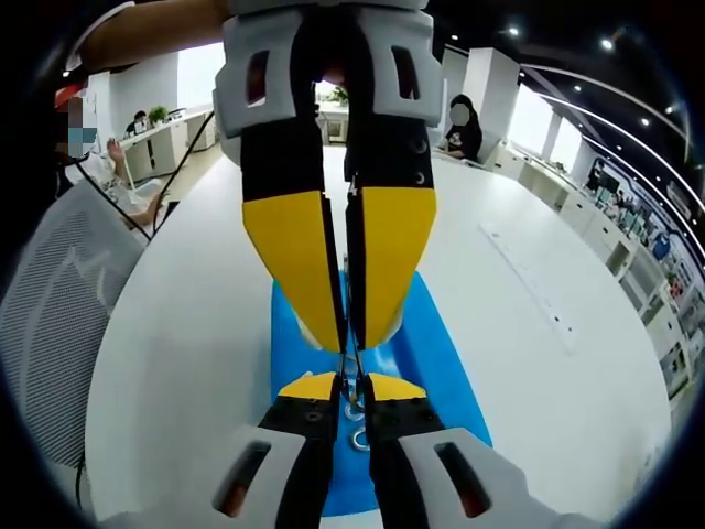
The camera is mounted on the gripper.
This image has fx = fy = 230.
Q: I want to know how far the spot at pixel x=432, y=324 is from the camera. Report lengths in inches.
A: I'd estimate 7 inches.
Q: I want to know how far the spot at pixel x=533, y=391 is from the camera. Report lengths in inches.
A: I'd estimate 6 inches.
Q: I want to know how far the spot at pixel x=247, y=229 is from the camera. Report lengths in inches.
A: I'd estimate 2 inches.
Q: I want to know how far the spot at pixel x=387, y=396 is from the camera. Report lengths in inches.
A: I'd estimate 3 inches.
